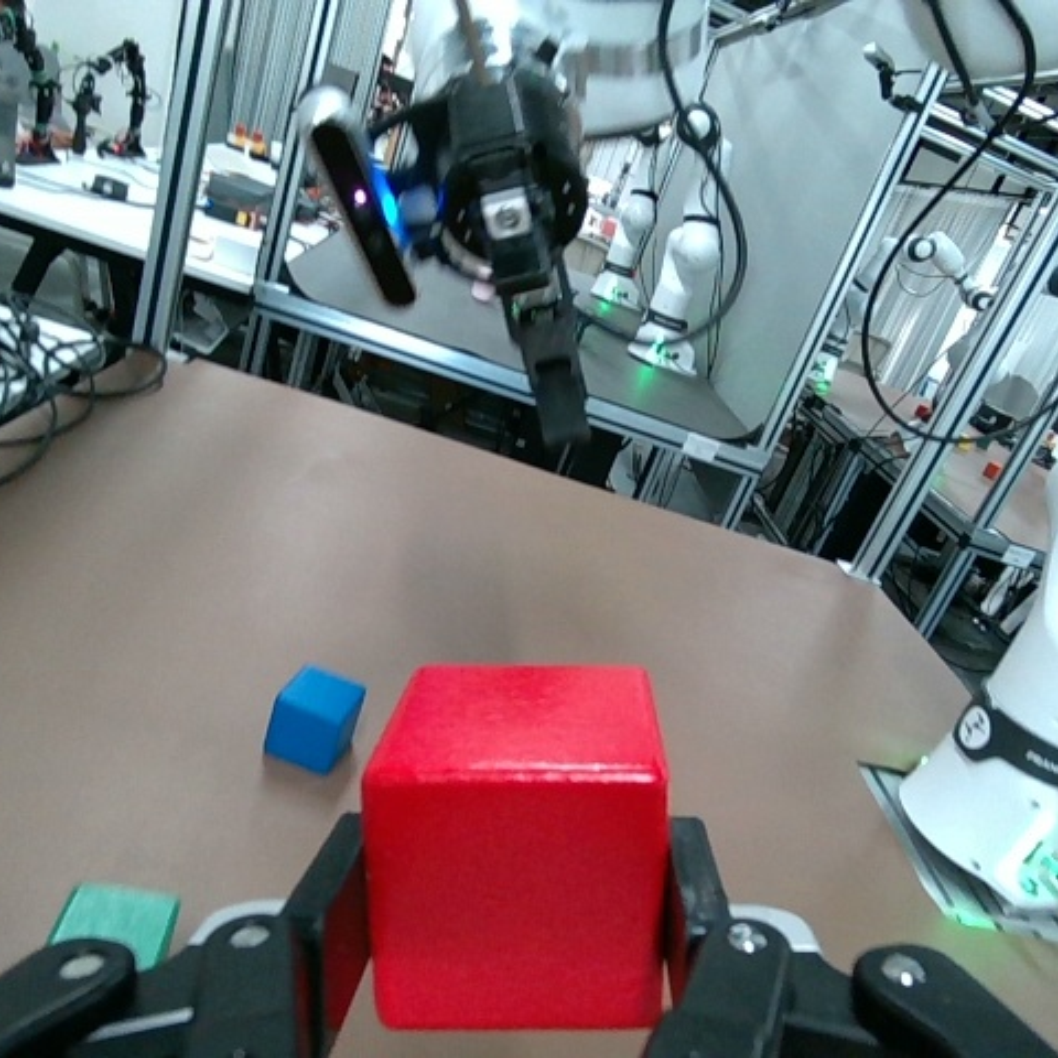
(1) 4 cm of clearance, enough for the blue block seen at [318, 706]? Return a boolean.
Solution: False
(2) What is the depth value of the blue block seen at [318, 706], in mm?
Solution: 592
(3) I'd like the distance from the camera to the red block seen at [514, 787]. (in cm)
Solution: 13.8
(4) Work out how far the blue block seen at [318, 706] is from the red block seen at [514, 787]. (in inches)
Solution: 19.3
